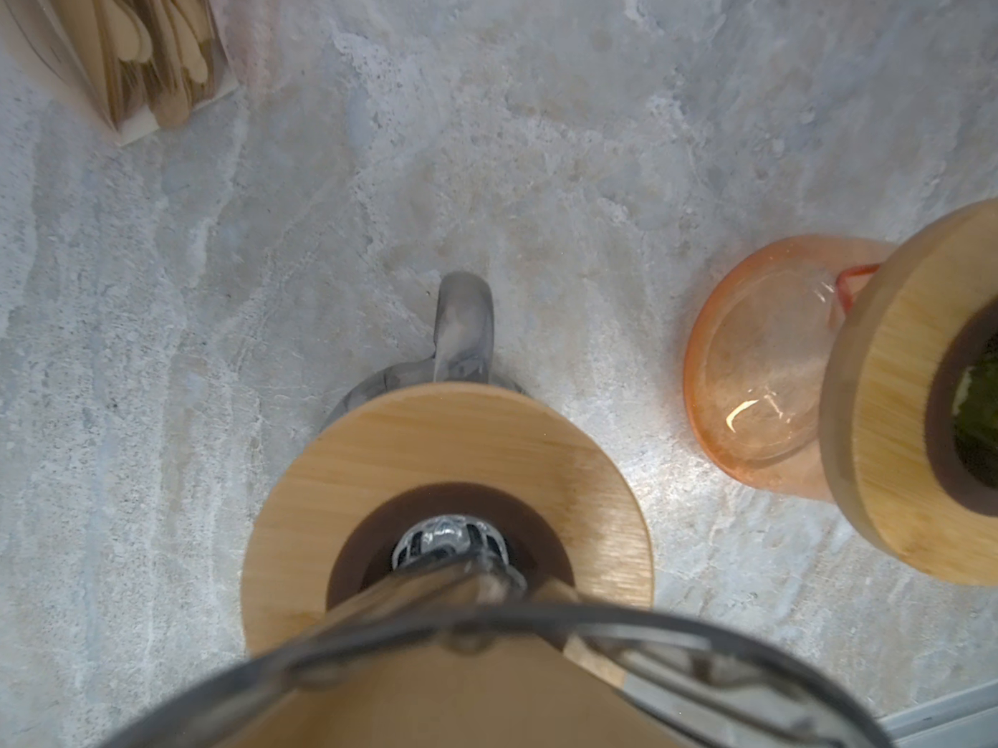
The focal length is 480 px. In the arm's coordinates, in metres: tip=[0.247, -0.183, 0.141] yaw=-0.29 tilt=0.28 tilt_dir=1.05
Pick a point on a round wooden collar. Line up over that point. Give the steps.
Round wooden collar: at (436, 432)
Where the gripper would land: (450, 483)
Error right in the picture ≈ -0.005 m
Error up in the picture ≈ 0.045 m
Picture right, in the arm's axes = (cos(yaw), sin(yaw)) = (cos(-0.29), sin(-0.29)) = (0.958, -0.286)
Picture up, in the arm's axes = (-sin(yaw), cos(yaw)) = (0.286, 0.958)
Move = error right * picture right + error up * picture up = -0.005 * (0.958, -0.286) + 0.045 * (0.286, 0.958) = (0.008, 0.045) m
Goal = tip + move = (0.247, -0.183) + (0.008, 0.045) = (0.255, -0.138) m
Length of the move = sqrt(0.008^2 + 0.045^2) = 0.046 m
Already lined up (within 0.02 m)? 0.046 >= 0.02, so no
